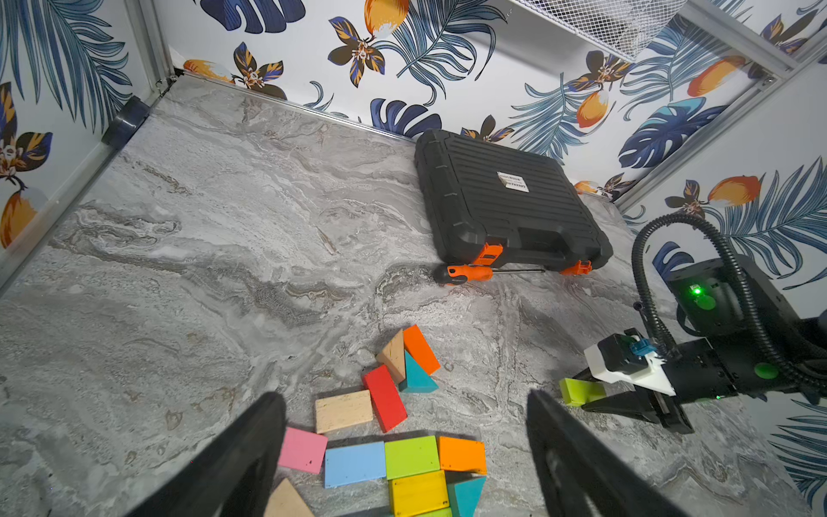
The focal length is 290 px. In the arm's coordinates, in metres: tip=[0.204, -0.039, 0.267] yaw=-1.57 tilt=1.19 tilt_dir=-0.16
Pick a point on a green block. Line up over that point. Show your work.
Green block: pixel (411, 456)
Where the gripper would land: (315, 468)
Gap right in the picture ≈ 0.098 m
Gap up in the picture ≈ 0.011 m
Picture right, in the arm's axes = (cos(yaw), sin(yaw)) = (cos(-1.57), sin(-1.57)) = (0.001, -1.000)
Picture up, in the arm's axes = (-sin(yaw), cos(yaw)) = (1.000, 0.001)
Move = gap right · picture right + gap up · picture up = 0.098 · (0.001, -1.000) + 0.011 · (1.000, 0.001) = (0.011, -0.098) m
Target = tip + move = (0.204, -0.039) + (0.011, -0.098) = (0.215, -0.137) m
Length of the move = √(0.011² + (-0.098)²) = 0.099 m
Lined up before the move (within 0.02 m)? 0.099 ≥ 0.02, so no
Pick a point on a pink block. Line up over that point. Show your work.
Pink block: pixel (303, 446)
Where the gripper would land: (315, 468)
Gap right in the picture ≈ -0.016 m
Gap up in the picture ≈ 0.016 m
Picture right, in the arm's axes = (cos(yaw), sin(yaw)) = (cos(-1.57), sin(-1.57)) = (0.001, -1.000)
Picture up, in the arm's axes = (-sin(yaw), cos(yaw)) = (1.000, 0.001)
Move = gap right · picture right + gap up · picture up = -0.016 · (0.001, -1.000) + 0.016 · (1.000, 0.001) = (0.016, 0.016) m
Target = tip + move = (0.204, -0.039) + (0.016, 0.016) = (0.220, -0.023) m
Length of the move = √(0.016² + 0.016²) = 0.023 m
Lined up before the move (within 0.02 m)? 0.023 ≥ 0.02, so no
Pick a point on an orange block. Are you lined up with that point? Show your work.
Orange block: pixel (418, 347)
Where the gripper would land: (315, 468)
Gap right in the picture ≈ 0.106 m
Gap up in the picture ≈ 0.121 m
Picture right, in the arm's axes = (cos(yaw), sin(yaw)) = (cos(-1.57), sin(-1.57)) = (0.001, -1.000)
Picture up, in the arm's axes = (-sin(yaw), cos(yaw)) = (1.000, 0.001)
Move = gap right · picture right + gap up · picture up = 0.106 · (0.001, -1.000) + 0.121 · (1.000, 0.001) = (0.121, -0.106) m
Target = tip + move = (0.204, -0.039) + (0.121, -0.106) = (0.325, -0.145) m
Length of the move = √(0.121² + (-0.106)²) = 0.161 m
Lined up (within 0.02 m)? 0.161 ≥ 0.02, so no
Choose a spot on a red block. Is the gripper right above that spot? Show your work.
Red block: pixel (389, 406)
Where the gripper would land: (315, 468)
Gap right in the picture ≈ 0.070 m
Gap up in the picture ≈ 0.054 m
Picture right, in the arm's axes = (cos(yaw), sin(yaw)) = (cos(-1.57), sin(-1.57)) = (0.001, -1.000)
Picture up, in the arm's axes = (-sin(yaw), cos(yaw)) = (1.000, 0.001)
Move = gap right · picture right + gap up · picture up = 0.070 · (0.001, -1.000) + 0.054 · (1.000, 0.001) = (0.054, -0.070) m
Target = tip + move = (0.204, -0.039) + (0.054, -0.070) = (0.258, -0.109) m
Length of the move = √(0.054² + (-0.070)²) = 0.088 m
Lined up (within 0.02 m)? 0.088 ≥ 0.02, so no
